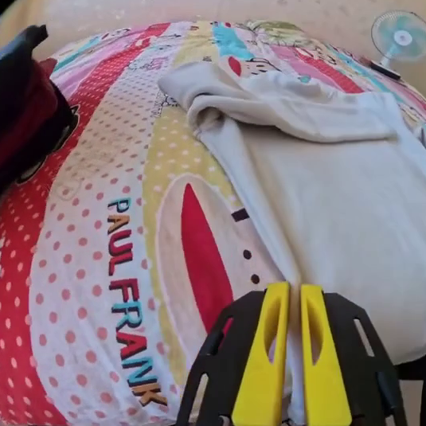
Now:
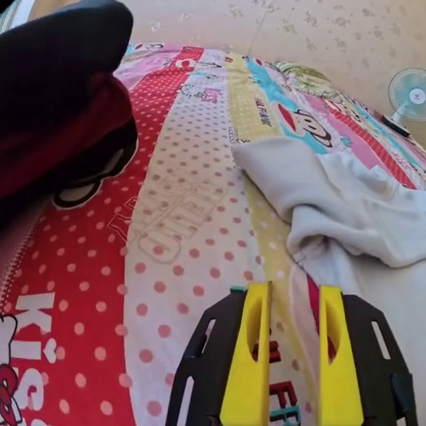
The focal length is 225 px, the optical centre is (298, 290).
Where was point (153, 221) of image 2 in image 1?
[70, 175]
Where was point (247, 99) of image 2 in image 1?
[194, 59]
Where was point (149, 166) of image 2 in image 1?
[81, 136]
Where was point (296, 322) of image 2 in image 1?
[159, 230]
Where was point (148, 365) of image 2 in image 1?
[41, 272]
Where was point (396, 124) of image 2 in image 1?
[385, 68]
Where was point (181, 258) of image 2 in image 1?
[81, 195]
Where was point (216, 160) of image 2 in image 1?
[137, 116]
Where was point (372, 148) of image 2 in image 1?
[343, 86]
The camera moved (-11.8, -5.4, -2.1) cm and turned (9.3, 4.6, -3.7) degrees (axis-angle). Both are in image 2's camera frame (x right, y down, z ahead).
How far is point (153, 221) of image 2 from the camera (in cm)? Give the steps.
Match in image 1: (70, 175)
Lens distortion: too large to triangulate
Depth by eye ≈ 15.9 cm
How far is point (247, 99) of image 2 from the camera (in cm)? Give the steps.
Match in image 1: (194, 59)
Lens distortion: too large to triangulate
Depth by eye ≈ 40.8 cm
